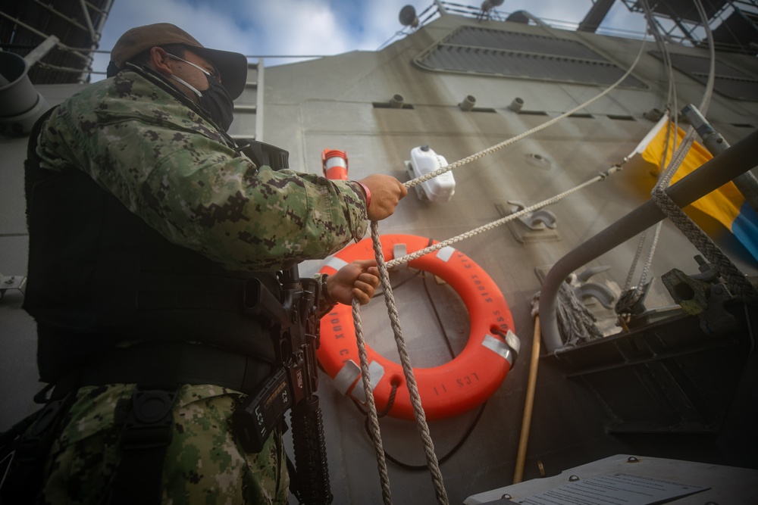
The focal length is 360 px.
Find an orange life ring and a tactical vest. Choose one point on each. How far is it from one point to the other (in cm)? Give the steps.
Orange life ring: pixel (435, 380), depth ~ 121.3 cm
Tactical vest: pixel (121, 278), depth ~ 65.7 cm
Offset across the image ~ 75.5 cm
Depth offset = 121.3 - 65.7 = 55.6 cm
Straight-line distance = sqrt(offset across the image**2 + depth offset**2) = sqrt(75.5**2 + 55.6**2) = 93.8 cm
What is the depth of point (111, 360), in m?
0.647
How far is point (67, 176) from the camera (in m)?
0.691
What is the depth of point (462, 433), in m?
1.263
